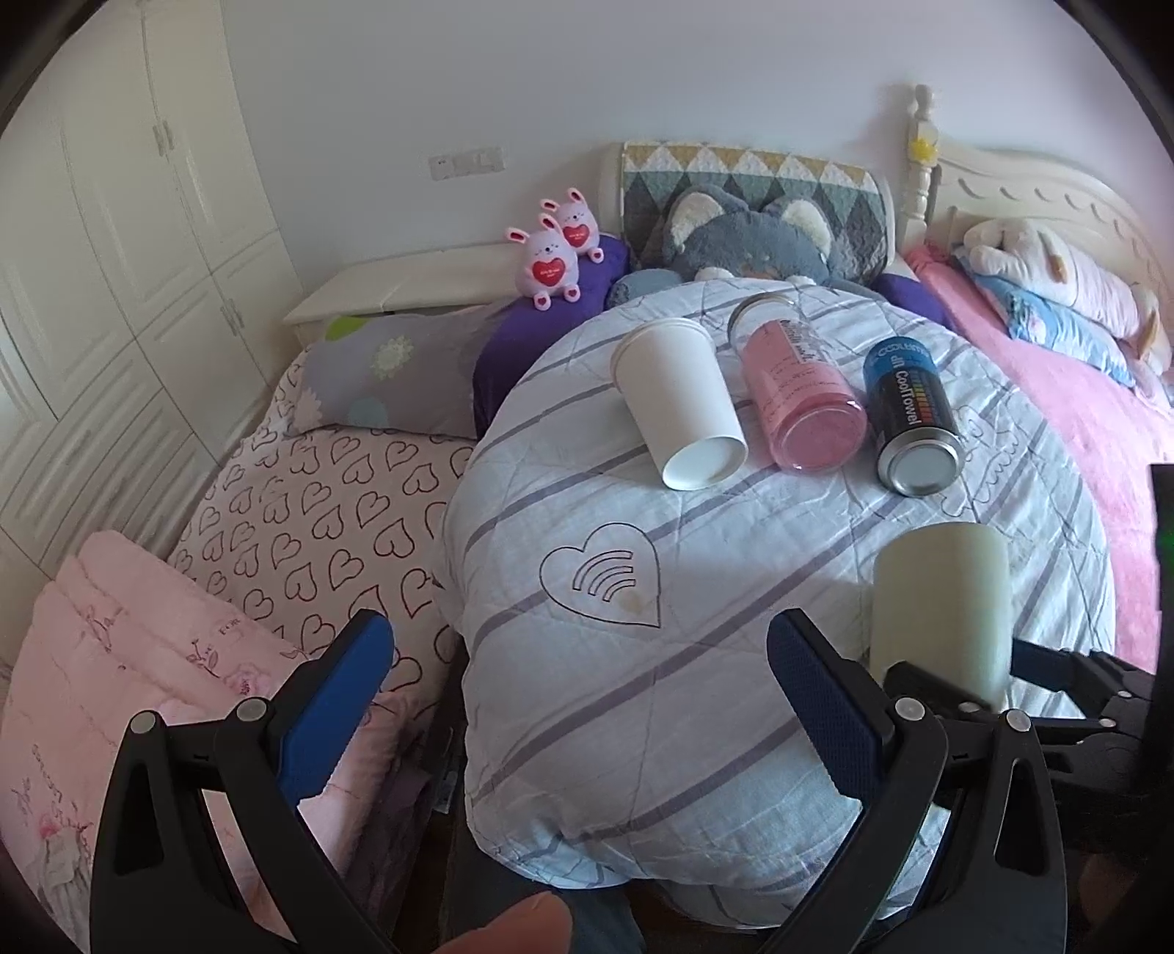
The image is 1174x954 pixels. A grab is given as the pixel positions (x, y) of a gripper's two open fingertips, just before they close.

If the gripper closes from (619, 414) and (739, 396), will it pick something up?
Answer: Yes

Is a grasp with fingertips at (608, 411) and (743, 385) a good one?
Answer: Yes

